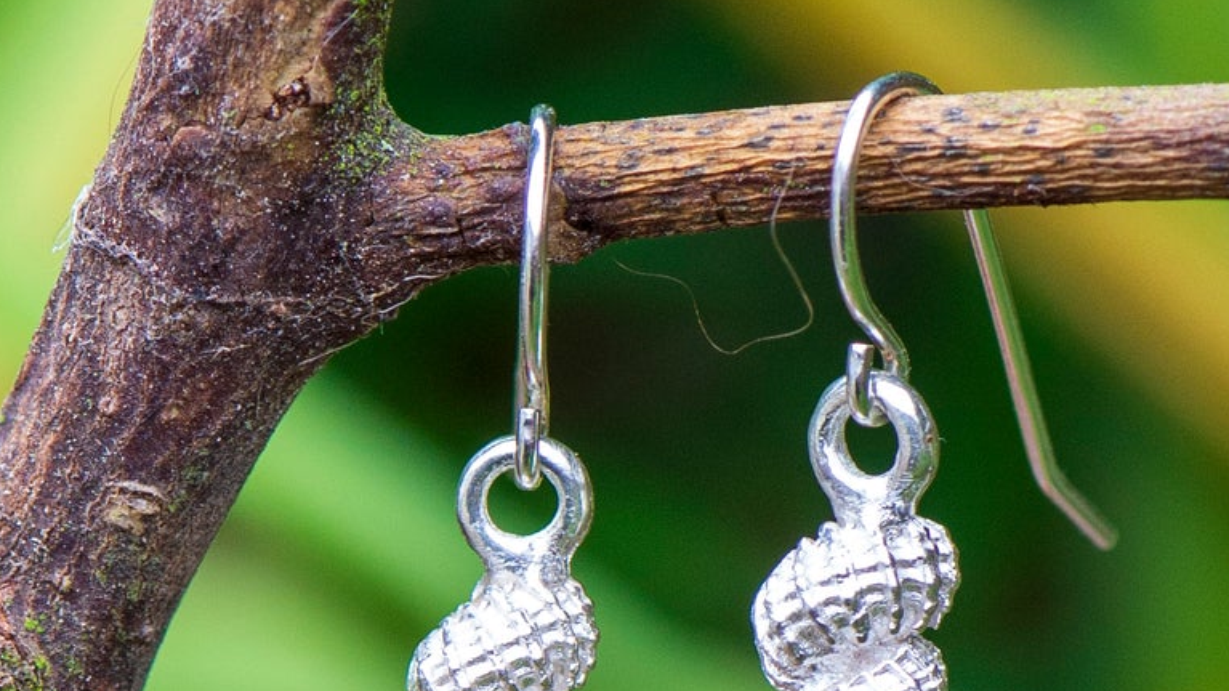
d(the silver shell pendant @ [872, 680], the spiral shell earring @ [521, 683]) = 1.2 centimetres
longest extent of the silver ear wire @ [989, 282] = 1.8 centimetres
range to the spiral shell earring @ [521, 683] = 16.4 centimetres
